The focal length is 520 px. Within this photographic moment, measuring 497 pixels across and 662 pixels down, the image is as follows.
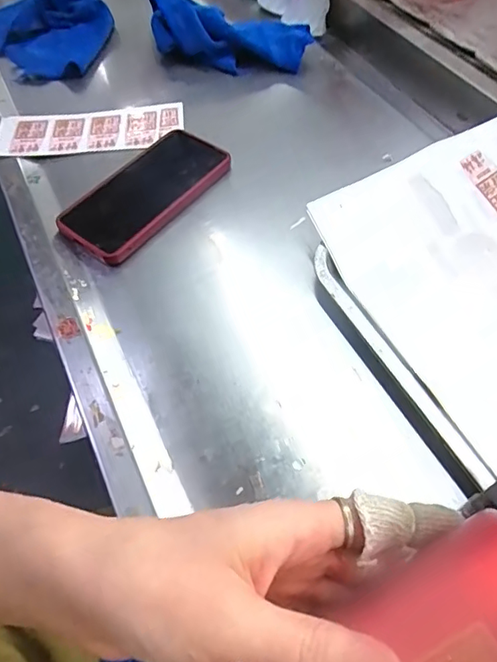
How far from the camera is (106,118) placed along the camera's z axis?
56.7 centimetres

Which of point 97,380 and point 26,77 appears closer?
point 97,380

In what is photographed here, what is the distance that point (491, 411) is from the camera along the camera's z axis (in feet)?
1.413

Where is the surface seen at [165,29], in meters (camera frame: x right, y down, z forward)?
(-0.104, -0.380, 0.623)

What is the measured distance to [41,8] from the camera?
2.097 ft

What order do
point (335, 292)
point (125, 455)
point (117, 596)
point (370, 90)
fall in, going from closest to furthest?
point (117, 596) → point (125, 455) → point (335, 292) → point (370, 90)

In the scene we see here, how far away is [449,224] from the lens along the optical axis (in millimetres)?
438

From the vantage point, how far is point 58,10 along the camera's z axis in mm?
661

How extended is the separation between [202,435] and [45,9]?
0.608 metres

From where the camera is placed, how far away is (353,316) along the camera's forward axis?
39.7 cm

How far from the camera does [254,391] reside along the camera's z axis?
0.391 meters

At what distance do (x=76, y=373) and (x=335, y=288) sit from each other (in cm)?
20.9

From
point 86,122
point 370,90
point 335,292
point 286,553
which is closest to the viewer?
point 286,553

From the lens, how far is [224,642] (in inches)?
7.46

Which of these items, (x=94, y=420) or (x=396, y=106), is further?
(x=396, y=106)

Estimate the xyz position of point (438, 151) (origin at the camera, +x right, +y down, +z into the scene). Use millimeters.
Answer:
(170, -160, 448)

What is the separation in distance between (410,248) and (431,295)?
43 mm

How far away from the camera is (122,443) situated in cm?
37.0

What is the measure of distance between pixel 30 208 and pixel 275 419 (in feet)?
1.036

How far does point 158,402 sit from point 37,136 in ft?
1.146

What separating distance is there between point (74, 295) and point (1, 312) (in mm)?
839

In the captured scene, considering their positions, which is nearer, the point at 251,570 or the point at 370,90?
the point at 251,570

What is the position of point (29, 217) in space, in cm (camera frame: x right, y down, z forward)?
(-20.8, -10.9, 49.1)
